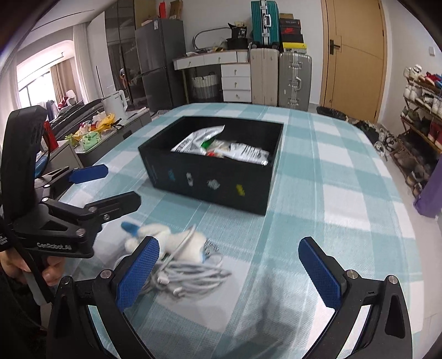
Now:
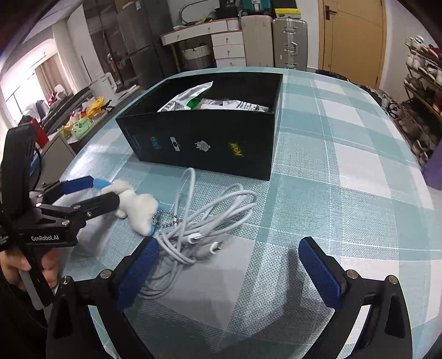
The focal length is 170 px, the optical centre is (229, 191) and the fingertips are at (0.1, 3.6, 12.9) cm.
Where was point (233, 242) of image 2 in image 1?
[232, 263]
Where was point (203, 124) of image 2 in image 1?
[216, 167]
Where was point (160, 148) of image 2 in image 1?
[175, 181]
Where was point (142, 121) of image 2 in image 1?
[162, 155]
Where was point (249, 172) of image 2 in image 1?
[248, 208]
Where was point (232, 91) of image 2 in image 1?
[240, 135]
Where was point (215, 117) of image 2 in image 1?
[227, 163]
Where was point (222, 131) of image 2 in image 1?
[231, 175]
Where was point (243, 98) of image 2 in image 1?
[248, 142]
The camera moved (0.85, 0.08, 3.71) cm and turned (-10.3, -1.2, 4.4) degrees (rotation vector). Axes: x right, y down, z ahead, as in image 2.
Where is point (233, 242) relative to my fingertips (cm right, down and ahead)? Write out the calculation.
Same point in image 1: (232, 263)
Lens distortion: too large to triangulate
Depth ≈ 13.4 cm
Right of the camera ≈ 0.3 cm
Down from the camera ≈ 4.2 cm
From the fingertips = (right, down, depth) − fingertips = (0.3, 4.2, 13.4) − (0.1, 3.6, 12.9) = (0.2, 0.6, 0.5) cm
Is that point where the fingertips would close? yes
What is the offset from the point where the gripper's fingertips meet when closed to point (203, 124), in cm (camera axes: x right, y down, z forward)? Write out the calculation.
Same point in image 1: (216, 167)
Lens distortion: too large to triangulate
Depth ≈ 13.3 cm
Right of the camera ≈ -2.2 cm
Down from the camera ≈ -5.6 cm
From the fingertips = (right, down, depth) − fingertips = (-2.2, -5.6, 13.3) − (0.1, 3.6, 12.9) = (-2.3, -9.2, 0.4) cm
Is that point where the fingertips would close? no
